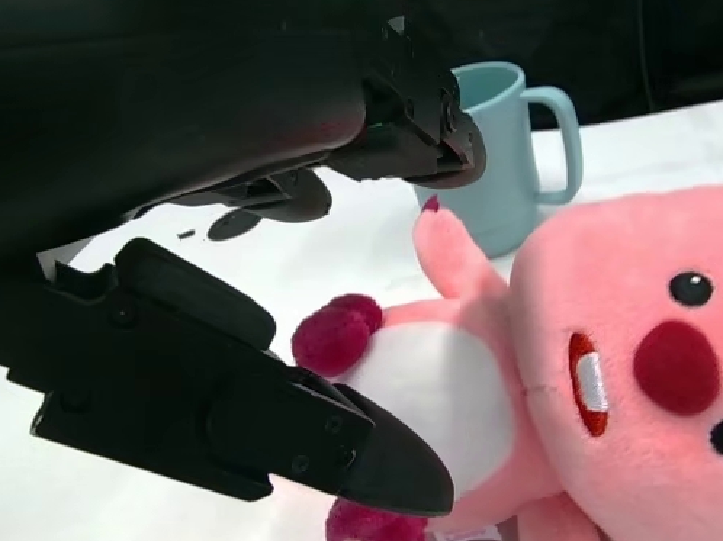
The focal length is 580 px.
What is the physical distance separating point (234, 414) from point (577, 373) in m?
0.090

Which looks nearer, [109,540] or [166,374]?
[166,374]

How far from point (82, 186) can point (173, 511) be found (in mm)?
251

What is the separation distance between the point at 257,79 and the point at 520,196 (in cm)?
27.4

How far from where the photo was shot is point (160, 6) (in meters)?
0.064

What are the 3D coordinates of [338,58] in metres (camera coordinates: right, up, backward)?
(-0.003, 0.032, -0.087)

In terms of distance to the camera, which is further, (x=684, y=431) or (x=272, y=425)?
(x=684, y=431)

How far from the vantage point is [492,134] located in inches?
11.75

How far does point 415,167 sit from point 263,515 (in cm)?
18.1

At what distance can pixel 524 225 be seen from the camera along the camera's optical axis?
0.339 metres

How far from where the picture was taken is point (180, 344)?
0.088 m

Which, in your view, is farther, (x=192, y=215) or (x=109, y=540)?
(x=192, y=215)

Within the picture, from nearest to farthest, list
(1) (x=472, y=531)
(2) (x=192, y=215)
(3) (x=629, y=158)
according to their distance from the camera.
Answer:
(1) (x=472, y=531) < (3) (x=629, y=158) < (2) (x=192, y=215)

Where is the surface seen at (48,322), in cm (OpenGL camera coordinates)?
(-4.2, -0.7, -7.8)

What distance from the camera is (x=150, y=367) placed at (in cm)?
8.6

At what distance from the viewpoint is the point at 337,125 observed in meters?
0.088

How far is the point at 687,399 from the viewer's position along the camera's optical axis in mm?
136

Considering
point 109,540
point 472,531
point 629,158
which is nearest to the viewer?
point 472,531

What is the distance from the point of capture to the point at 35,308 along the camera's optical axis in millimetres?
77

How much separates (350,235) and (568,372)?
0.987ft

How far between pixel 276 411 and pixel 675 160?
1.204 ft

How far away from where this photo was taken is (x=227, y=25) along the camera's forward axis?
0.071m

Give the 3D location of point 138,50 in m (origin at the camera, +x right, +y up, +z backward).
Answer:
(-0.024, 0.023, -0.062)
